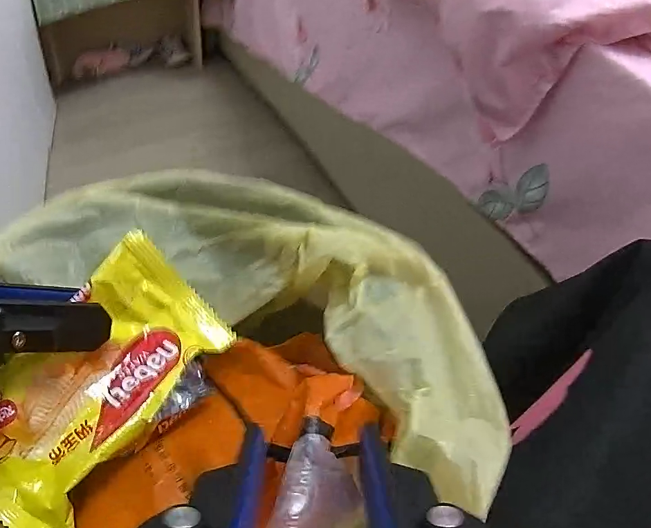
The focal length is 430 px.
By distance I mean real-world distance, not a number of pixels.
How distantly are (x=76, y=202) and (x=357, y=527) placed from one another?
0.633ft

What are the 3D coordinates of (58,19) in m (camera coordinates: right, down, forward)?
(-0.869, -0.876, 1.066)

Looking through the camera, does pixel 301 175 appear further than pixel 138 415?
Yes

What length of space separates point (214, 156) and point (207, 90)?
426 mm

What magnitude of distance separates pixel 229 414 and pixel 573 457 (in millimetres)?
125

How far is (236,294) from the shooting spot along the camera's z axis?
19.6 centimetres

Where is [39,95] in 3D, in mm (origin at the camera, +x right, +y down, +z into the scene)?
(-883, -579, 1063)

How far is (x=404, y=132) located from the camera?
0.644 m

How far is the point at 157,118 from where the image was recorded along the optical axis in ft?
4.006

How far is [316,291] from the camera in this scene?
188mm

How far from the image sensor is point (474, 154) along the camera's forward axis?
51.3cm

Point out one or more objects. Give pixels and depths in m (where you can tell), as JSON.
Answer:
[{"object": "snack wrapper", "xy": [81, 392], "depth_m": 0.134}, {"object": "quilt", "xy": [551, 39], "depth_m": 0.326}, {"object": "crumpled plastic bag", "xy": [312, 497]}]

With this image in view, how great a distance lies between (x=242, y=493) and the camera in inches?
3.17

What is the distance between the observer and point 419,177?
64.8 centimetres

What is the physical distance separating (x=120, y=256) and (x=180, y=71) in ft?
5.218

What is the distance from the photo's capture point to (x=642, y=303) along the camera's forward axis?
17.2 centimetres

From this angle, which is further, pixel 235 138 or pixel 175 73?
pixel 175 73

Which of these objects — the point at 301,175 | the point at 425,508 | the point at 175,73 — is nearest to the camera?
the point at 425,508
